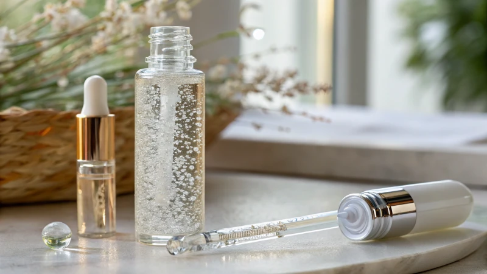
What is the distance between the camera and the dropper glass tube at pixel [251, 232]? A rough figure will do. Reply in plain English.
41 cm.
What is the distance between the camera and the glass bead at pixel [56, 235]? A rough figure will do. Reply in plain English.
41 cm.
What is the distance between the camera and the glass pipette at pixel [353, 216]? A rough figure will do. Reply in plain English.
42 cm.
